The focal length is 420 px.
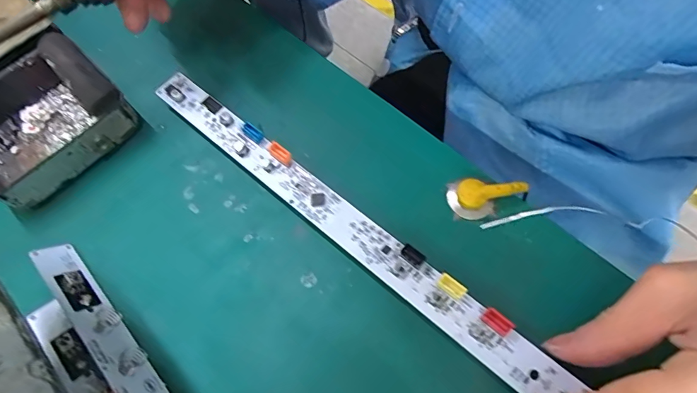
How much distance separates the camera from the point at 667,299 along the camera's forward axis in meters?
0.17

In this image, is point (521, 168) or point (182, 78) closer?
point (182, 78)

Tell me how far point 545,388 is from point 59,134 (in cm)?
30.5

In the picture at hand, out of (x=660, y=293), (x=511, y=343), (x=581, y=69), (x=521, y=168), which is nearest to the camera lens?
(x=660, y=293)

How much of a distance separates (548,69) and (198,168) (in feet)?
0.75

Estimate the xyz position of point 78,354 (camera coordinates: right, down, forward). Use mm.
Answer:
(-135, 79, 203)

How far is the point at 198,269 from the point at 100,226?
70mm

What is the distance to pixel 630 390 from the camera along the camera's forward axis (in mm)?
147

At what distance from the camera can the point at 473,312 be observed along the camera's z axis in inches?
7.96

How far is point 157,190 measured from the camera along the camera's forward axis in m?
0.25

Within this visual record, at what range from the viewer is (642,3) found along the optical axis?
0.739 feet

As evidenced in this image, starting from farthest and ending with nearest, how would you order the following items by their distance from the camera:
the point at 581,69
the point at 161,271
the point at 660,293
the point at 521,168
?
the point at 521,168
the point at 581,69
the point at 161,271
the point at 660,293

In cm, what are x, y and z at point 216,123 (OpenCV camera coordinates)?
(-8.1, -4.4, 25.3)

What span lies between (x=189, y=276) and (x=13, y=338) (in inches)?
3.13

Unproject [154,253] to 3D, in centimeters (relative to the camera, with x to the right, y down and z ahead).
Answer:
(-11.0, 3.2, 23.2)

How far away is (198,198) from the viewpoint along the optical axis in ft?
0.81

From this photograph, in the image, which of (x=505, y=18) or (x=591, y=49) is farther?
(x=505, y=18)

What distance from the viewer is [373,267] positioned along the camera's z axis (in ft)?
0.70

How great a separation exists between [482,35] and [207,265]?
0.24 m

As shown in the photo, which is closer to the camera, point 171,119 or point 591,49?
point 591,49

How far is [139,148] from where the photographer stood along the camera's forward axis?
263mm

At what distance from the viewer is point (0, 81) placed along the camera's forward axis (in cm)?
25.5

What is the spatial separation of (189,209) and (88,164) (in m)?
0.07
